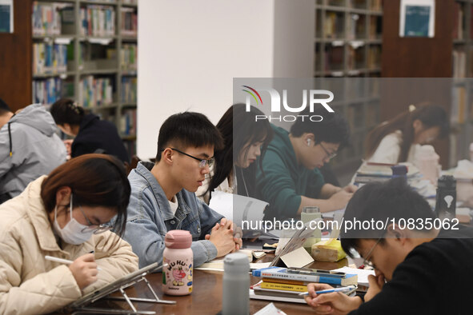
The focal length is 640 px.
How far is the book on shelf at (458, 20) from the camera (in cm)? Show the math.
Edge pixels: (459, 2), (457, 39)
True size ~ 36.7 cm
Apparent size = sqrt((459 - 457)**2 + (39 - 2)**2) = 37 px
Distance from the camera = focal length * true size / apparent size = 640 * 36.7 / 37 = 634.8 cm
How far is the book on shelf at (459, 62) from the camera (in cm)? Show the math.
Edge pixels: (459, 50), (459, 78)
True size ~ 26.4 cm
Apparent size = 78 - 50 = 28 px
Distance from the camera = focal length * true size / apparent size = 640 * 26.4 / 28 = 603.4 cm
